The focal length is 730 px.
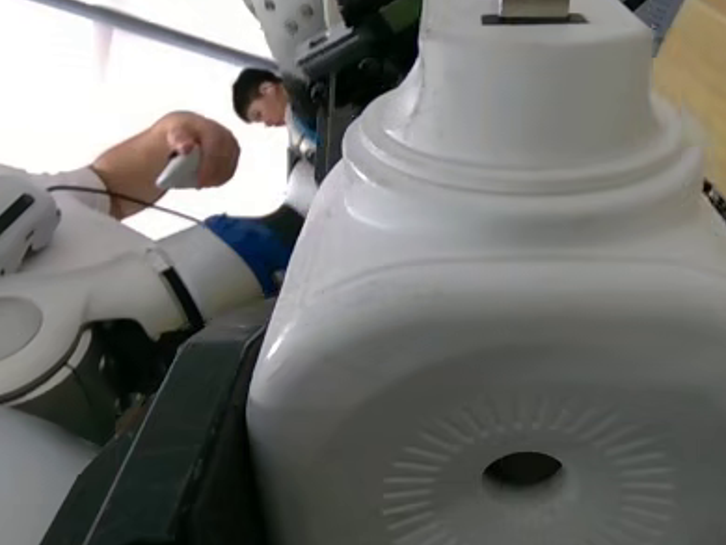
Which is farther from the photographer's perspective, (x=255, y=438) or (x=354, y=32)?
(x=354, y=32)

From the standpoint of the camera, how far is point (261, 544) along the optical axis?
0.080m

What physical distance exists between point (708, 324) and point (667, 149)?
0.017 metres

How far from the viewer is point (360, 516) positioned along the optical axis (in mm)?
76

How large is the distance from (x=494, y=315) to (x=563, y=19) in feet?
0.096

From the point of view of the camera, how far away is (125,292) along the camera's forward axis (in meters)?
0.320

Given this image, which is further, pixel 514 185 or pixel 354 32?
pixel 354 32

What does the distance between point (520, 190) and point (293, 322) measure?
0.024 m

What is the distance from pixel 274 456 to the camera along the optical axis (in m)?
0.072

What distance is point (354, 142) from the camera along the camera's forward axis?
0.259 ft

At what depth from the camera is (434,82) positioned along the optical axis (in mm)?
67

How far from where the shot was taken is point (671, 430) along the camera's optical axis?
6.7 cm

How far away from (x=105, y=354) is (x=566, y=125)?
0.285 m

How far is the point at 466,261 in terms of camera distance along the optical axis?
64mm

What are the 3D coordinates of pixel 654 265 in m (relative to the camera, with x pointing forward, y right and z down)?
(0.063, 0.026, -0.001)

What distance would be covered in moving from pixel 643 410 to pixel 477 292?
20 mm

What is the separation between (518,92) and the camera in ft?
0.205

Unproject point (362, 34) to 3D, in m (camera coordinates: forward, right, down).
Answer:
(0.181, 0.000, -0.060)

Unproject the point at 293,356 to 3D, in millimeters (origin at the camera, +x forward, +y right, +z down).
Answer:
(66, -6, 7)
